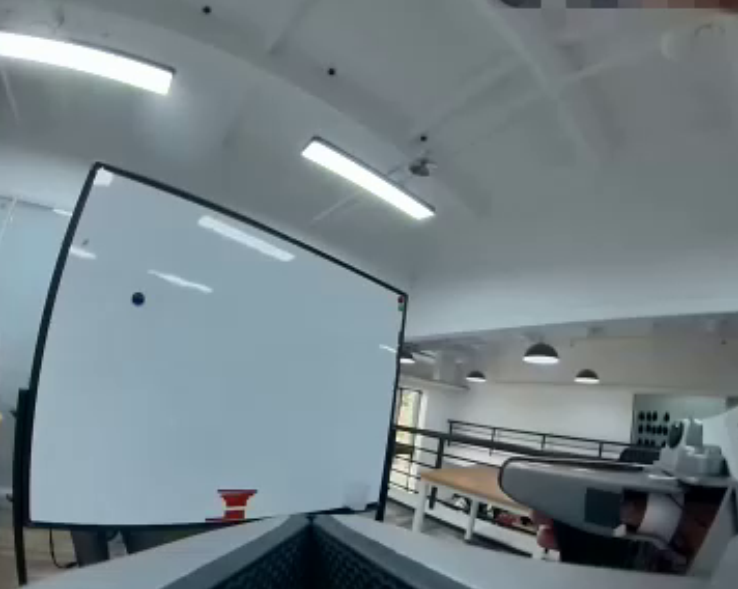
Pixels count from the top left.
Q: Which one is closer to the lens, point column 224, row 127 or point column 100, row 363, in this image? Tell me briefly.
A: Point column 100, row 363, by the look of it.
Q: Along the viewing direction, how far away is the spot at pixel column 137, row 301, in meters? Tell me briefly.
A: Approximately 0.62 m.
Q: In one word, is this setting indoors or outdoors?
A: Indoors
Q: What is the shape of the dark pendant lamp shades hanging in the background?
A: Dome-shaped, like half spheres
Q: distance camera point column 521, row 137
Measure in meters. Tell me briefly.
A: Maybe 2.71 m.
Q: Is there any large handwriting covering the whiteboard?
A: No, the whiteboard bears no large handwriting.
